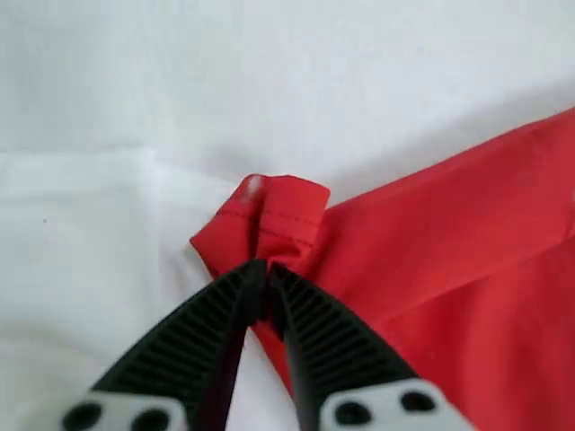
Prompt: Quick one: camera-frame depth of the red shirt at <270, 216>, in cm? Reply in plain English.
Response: The depth is 14.6 centimetres.

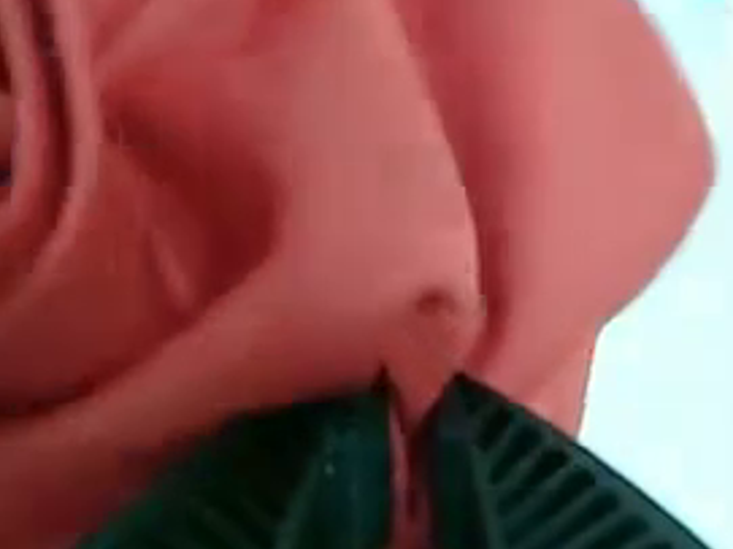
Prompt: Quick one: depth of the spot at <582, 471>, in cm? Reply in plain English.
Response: The depth is 11.2 centimetres.

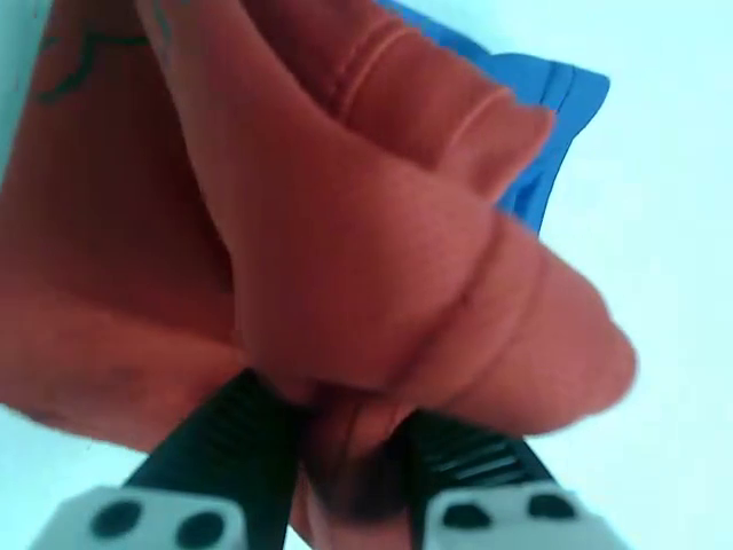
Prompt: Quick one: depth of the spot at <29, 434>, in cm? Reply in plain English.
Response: The depth is 20.2 centimetres.

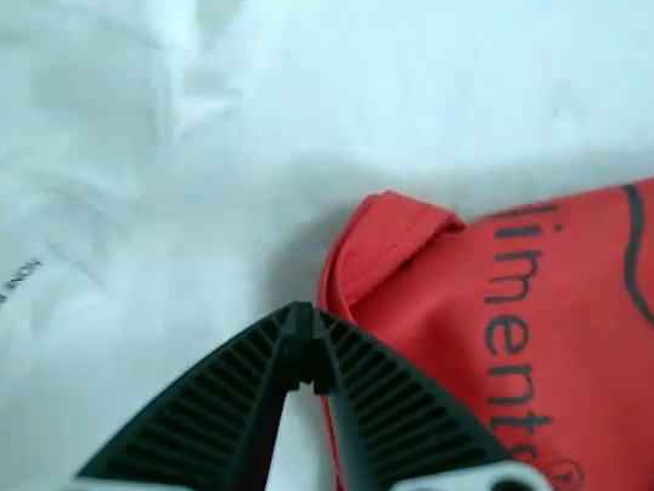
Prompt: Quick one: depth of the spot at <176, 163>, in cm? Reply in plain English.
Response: The depth is 15.9 centimetres.

